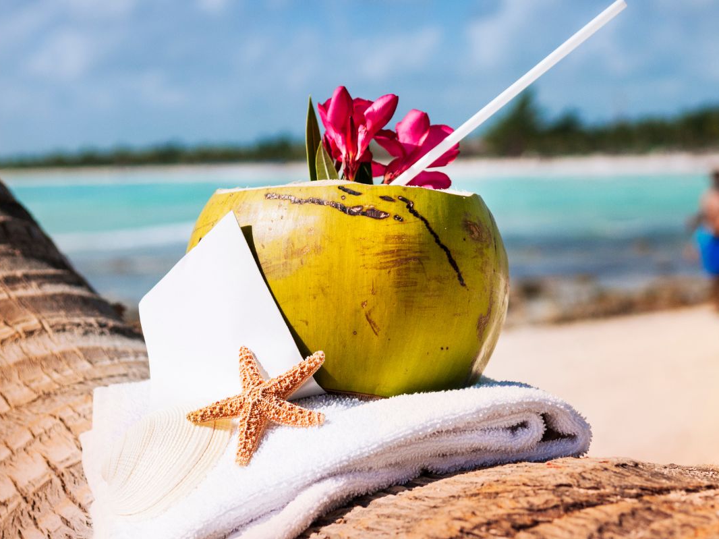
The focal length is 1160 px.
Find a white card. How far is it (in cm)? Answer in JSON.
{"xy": [212, 322], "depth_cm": 61.3}
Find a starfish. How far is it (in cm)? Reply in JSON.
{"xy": [263, 403], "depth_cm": 59.2}
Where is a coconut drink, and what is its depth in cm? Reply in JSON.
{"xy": [377, 256], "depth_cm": 59.3}
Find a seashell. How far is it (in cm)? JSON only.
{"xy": [161, 461], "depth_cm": 59.1}
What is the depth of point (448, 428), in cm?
58.1
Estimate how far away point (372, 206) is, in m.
0.599
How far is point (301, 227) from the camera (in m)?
0.598
